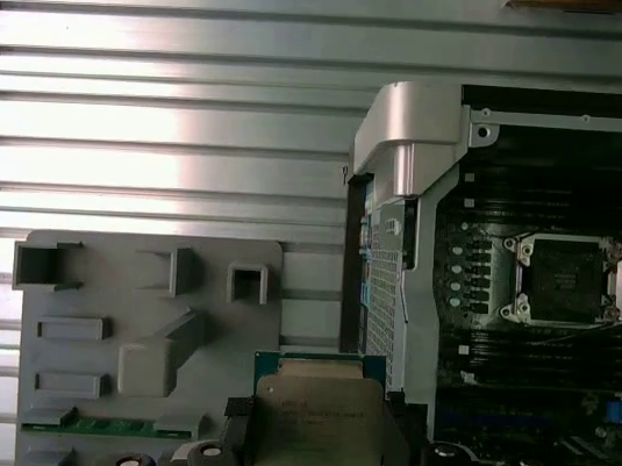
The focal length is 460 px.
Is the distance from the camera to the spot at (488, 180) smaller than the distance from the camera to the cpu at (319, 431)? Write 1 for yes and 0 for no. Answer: 0
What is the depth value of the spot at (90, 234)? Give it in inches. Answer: Approximately 15.1 in.
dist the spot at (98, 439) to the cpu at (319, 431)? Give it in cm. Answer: About 30.8 cm, straight-line.
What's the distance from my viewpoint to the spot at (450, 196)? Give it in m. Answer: Estimated at 0.372 m.
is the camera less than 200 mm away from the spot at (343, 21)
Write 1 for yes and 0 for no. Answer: 0
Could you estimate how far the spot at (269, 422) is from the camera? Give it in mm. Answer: Somewhere near 150 mm.
